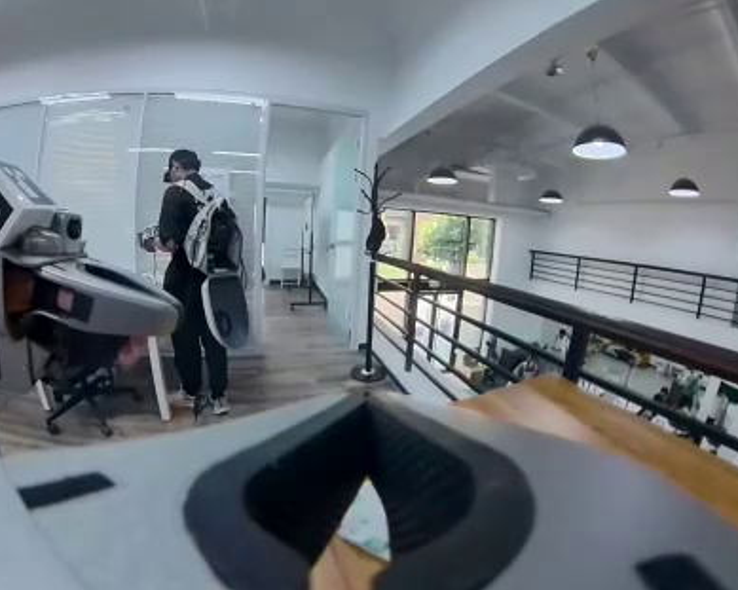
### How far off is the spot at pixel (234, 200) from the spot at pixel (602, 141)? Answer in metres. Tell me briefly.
Best guess: 3.30 meters.

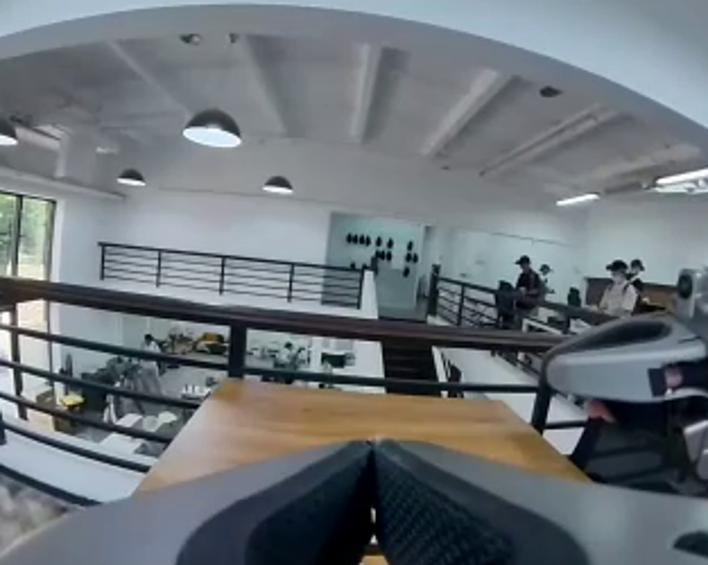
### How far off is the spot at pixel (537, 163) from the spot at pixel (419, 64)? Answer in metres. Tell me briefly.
Best guess: 3.59 meters.

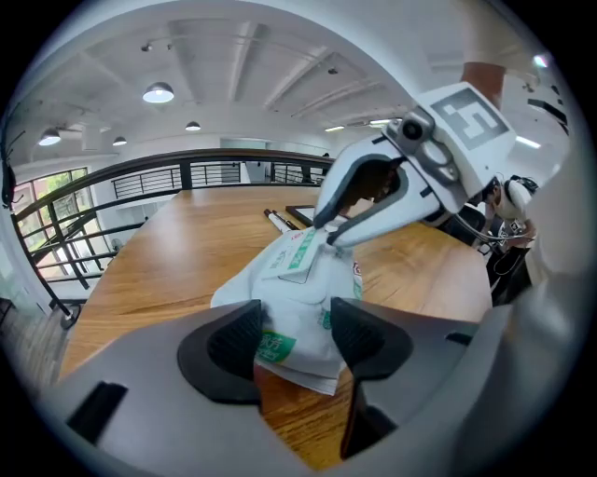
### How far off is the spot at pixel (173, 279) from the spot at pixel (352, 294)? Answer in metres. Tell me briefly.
Best guess: 0.22 meters.

